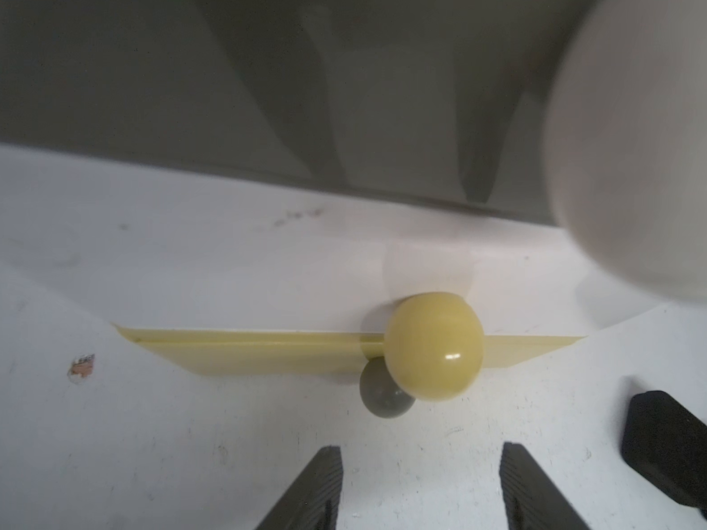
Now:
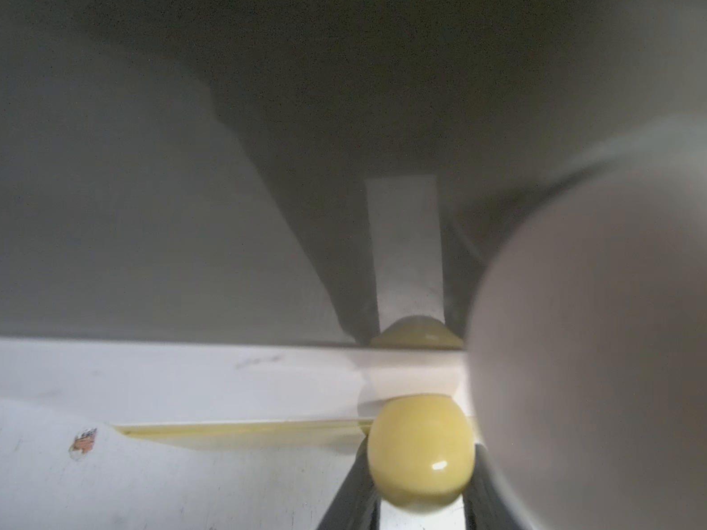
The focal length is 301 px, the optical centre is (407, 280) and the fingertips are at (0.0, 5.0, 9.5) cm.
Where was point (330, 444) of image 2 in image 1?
[331, 373]
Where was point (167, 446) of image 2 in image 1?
[172, 365]
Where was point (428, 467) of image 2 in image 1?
[442, 358]
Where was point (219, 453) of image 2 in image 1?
[223, 379]
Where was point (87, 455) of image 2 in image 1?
[87, 380]
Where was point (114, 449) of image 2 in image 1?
[115, 374]
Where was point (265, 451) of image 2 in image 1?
[267, 376]
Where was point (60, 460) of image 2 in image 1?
[59, 383]
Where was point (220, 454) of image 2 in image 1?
[222, 379]
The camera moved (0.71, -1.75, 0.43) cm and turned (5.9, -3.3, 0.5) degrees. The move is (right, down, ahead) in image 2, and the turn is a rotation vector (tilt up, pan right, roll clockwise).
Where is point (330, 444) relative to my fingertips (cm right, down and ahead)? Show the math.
Same point in image 1: (331, 373)
Lens distortion: small, but non-square pixels can throw off triangulation
Depth: about 17.0 cm
Right of the camera: about -4.4 cm
Down from the camera: about 8.7 cm
From the fingertips = (right, down, depth) - fingertips = (-4.4, 8.7, 17.0) - (0.0, 5.0, 9.5) = (-4.4, 3.7, 7.5) cm
Is that point where the fingertips would close? no
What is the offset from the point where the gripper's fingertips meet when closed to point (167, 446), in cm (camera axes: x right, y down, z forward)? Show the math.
Same point in image 1: (172, 365)
Lens distortion: small, but non-square pixels can throw off triangulation
Depth: about 15.6 cm
Right of the camera: about -12.6 cm
Down from the camera: about 8.0 cm
From the fingertips = (right, down, depth) - fingertips = (-12.6, 8.0, 15.6) - (0.0, 5.0, 9.5) = (-12.6, 3.0, 6.1) cm
Is that point where the fingertips would close? no
